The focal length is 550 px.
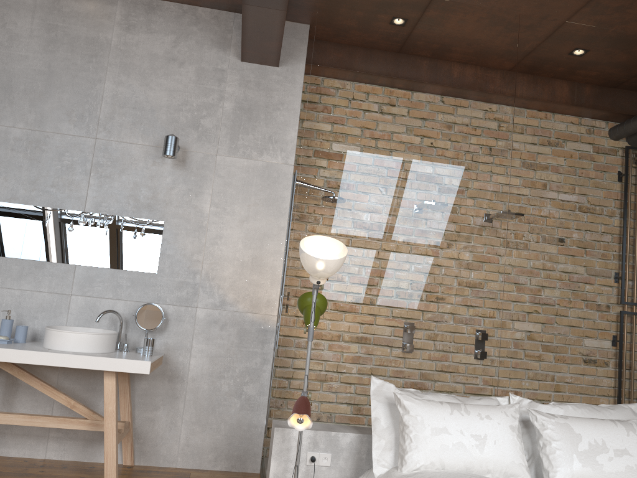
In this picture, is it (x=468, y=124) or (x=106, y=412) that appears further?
(x=468, y=124)

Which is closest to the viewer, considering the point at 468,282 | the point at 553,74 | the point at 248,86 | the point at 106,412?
the point at 106,412

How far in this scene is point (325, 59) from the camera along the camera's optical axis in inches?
143

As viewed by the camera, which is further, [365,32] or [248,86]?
[248,86]

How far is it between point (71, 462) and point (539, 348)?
10.5 ft

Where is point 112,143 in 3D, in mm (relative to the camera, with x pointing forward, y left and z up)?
(3999, 1491, 692)

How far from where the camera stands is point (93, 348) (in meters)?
3.42

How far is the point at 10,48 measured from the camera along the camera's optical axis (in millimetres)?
3978

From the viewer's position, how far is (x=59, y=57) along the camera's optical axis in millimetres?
4016

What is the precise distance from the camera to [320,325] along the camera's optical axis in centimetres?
342

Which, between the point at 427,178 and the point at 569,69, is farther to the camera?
the point at 569,69

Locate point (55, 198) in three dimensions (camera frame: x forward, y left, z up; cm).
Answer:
(390, 186, 29)

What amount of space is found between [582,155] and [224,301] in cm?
270

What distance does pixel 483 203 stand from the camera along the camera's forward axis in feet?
12.0

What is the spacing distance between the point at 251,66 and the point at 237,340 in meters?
2.06

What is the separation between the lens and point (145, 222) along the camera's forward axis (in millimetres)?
3960

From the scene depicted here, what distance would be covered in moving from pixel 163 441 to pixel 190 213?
5.27ft

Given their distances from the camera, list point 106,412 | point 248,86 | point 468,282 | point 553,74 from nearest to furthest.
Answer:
point 106,412 → point 468,282 → point 553,74 → point 248,86

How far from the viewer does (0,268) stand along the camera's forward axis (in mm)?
3801

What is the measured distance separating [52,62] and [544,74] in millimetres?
3507

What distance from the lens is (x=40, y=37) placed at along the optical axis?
4.02 m

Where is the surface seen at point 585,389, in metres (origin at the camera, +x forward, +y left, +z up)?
(3.60, -1.74, -0.98)

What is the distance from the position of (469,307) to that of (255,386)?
160 cm
